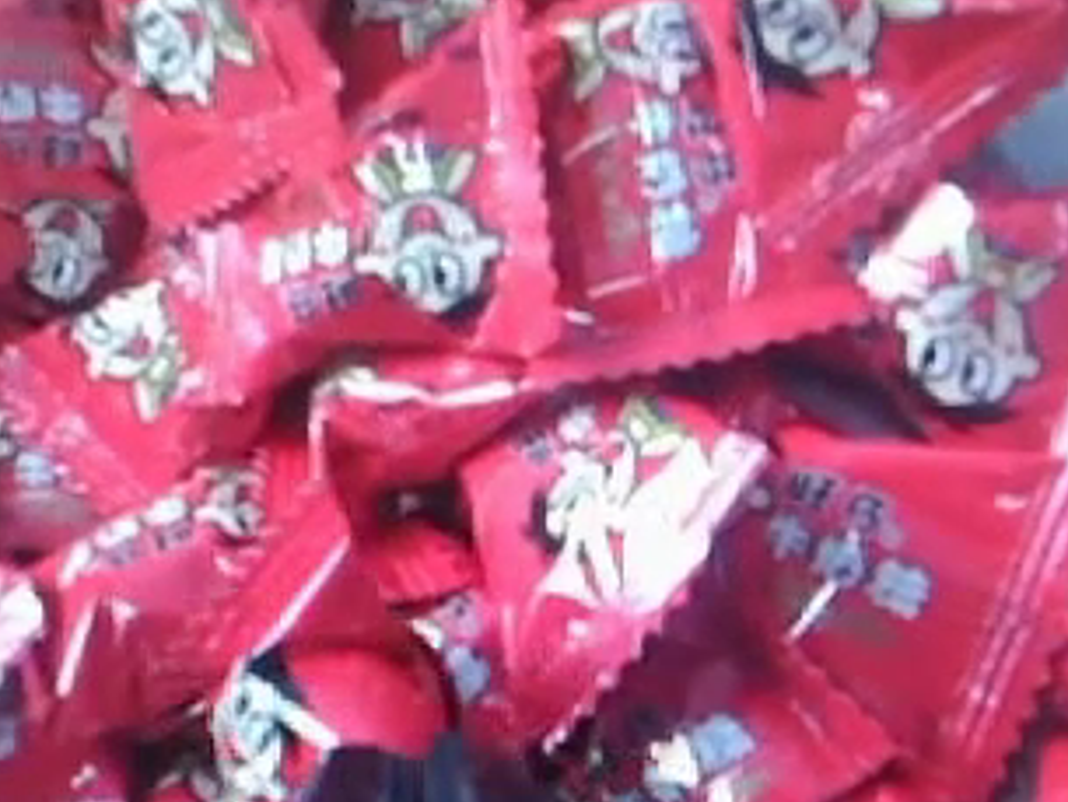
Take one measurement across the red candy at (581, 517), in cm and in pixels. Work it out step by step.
Physical size ~ 2.5 cm
Edges: (502, 650), (653, 398)
Size in pixels = sqrt((653 - 502)**2 + (650 - 398)**2) = 294 px
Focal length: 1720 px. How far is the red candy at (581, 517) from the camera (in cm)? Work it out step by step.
Distance from the camera = focal length * physical size / size in pixels = 1720 * 2.5 / 294 = 14.6 cm
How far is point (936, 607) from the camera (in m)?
0.140
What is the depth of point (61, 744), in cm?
15.7
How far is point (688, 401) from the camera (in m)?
0.149
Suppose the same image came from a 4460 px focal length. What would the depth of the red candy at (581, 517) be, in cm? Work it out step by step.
Distance from the camera = focal length * physical size / size in pixels = 4460 * 2.5 / 294 = 37.9 cm
